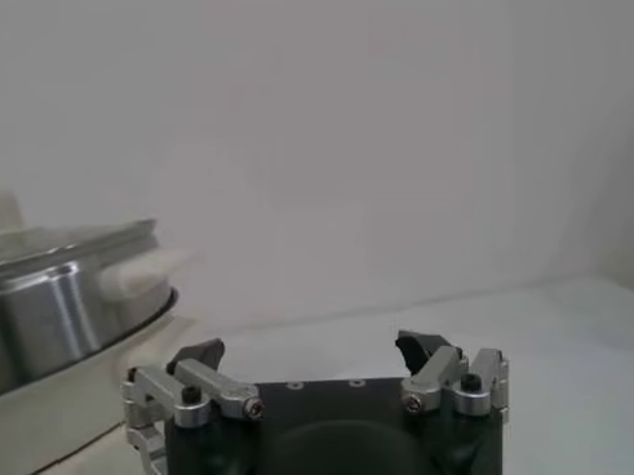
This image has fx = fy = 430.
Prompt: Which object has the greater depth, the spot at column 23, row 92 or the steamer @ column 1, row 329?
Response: spot at column 23, row 92

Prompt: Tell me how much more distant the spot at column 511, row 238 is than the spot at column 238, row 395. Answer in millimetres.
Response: 505

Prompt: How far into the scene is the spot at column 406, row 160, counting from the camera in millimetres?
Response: 627

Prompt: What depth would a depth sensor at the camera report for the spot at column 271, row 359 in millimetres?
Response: 556

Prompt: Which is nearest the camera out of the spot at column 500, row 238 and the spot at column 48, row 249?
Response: spot at column 48, row 249

